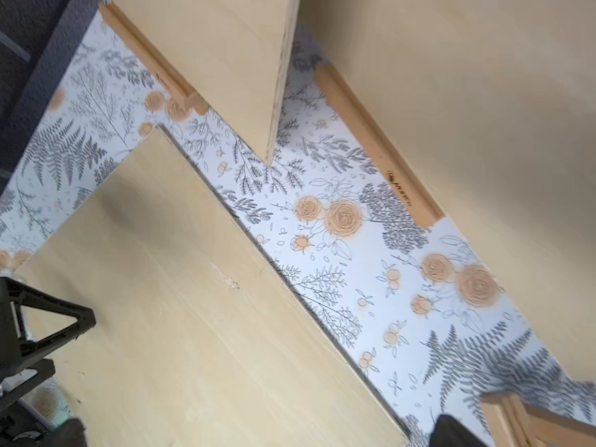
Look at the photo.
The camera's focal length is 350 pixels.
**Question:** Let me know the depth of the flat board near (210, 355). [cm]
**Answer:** 39.3 centimeters.

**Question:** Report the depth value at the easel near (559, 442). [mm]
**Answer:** 281 millimeters.

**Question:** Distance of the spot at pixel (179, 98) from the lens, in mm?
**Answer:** 440 millimeters.

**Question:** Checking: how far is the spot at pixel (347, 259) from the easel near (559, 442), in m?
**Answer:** 0.218 meters.

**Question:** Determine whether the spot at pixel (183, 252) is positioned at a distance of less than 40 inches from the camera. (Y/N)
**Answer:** Y.

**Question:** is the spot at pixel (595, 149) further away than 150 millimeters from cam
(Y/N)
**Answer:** Y.

